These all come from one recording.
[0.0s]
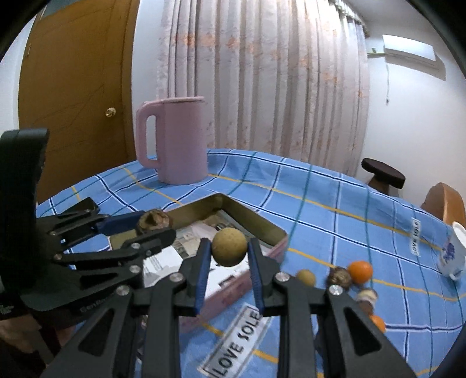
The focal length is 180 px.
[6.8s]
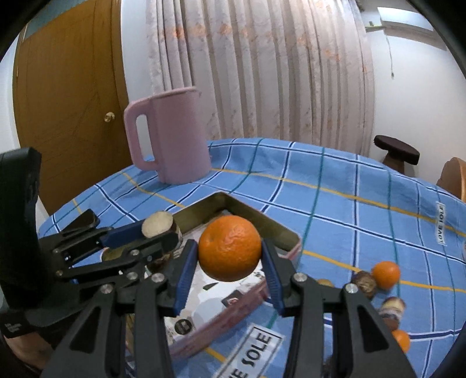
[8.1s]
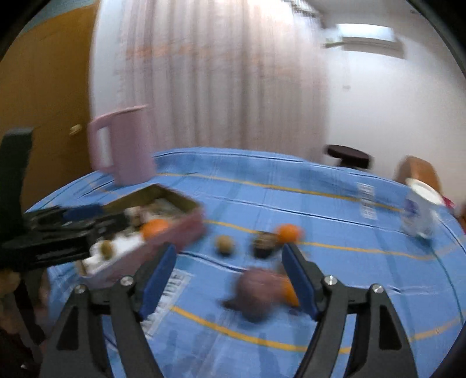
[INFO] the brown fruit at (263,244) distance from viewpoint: 22.1 cm
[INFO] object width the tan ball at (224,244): 2.5 cm
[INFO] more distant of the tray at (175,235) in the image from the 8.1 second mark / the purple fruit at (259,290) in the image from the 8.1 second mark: the tray
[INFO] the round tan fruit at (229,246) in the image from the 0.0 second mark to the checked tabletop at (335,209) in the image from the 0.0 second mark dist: 31.9 cm
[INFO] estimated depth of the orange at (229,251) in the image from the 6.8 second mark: 10.1 cm
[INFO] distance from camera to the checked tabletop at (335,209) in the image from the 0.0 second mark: 33.2 cm
